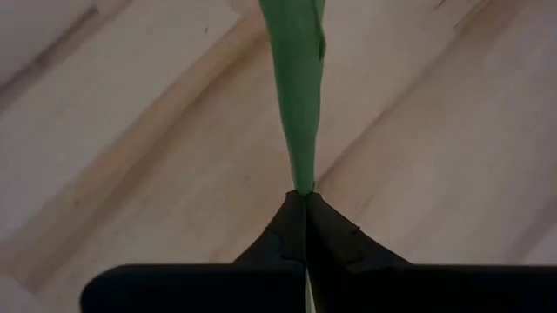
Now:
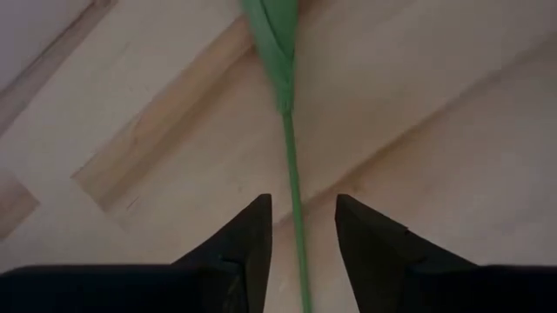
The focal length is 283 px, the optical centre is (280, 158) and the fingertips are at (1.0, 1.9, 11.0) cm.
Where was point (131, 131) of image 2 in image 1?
[71, 193]
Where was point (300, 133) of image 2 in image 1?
[253, 170]
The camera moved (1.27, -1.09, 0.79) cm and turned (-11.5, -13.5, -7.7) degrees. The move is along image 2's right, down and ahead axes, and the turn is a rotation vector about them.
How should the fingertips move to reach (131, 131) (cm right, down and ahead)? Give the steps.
Match in image 1: (71, 193)
Lens distortion: small
Corrected for the turn = (71, 193) rotated by (11.5, 13.5, 7.7) degrees = (161, 114)
Disparity in x = 161 - 131 = 30 px
Pixels from centre = 161 - 280 = -119 px
Depth = (focal length · move right - pixels from centre · move ahead) / disparity = (283 · 1.27 - (-119) · 0.79) / 30 = (359.41 - (-94.01)) / 30 = 453.42 / 30 = 15.1 cm
Right of the camera = (x - centre x) · depth / focal length = (131 - 280) · 15.1 / 283 = -8.0 cm
Down from the camera = (y - centre y) · depth / focal length = (131 - 158) · 15.1 / 283 = -1.4 cm
Offset = (right, down, depth) - fingertips = (-8.0, -1.4, 15.1) - (1.0, 1.9, 11.0) = (-9.0, -3.3, 4.1) cm
Between the fingers? no
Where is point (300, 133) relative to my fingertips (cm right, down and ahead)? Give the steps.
Match in image 1: (253, 170)
Lens distortion: small
Corrected for the turn = (253, 170) rotated by (11.5, 13.5, 7.7) degrees = (323, 113)
Disparity in x = 323 - 300 = 23 px
Pixels from centre = 323 - 280 = 43 px
Depth = (focal length · move right - pixels from centre · move ahead) / disparity = (283 · 1.27 - 43 · 0.79) / 23 = (359.41 - 33.97) / 23 = 325.44 / 23 = 14.1 cm
Right of the camera = (x - centre x) · depth / focal length = (300 - 280) · 14.1 / 283 = 1.0 cm
Down from the camera = (y - centre y) · depth / focal length = (133 - 158) · 14.1 / 283 = -1.2 cm
Offset = (right, down, depth) - fingertips = (1.0, -1.2, 14.1) - (1.0, 1.9, 11.0) = (0.0, -3.1, 3.1) cm
Between the fingers? no
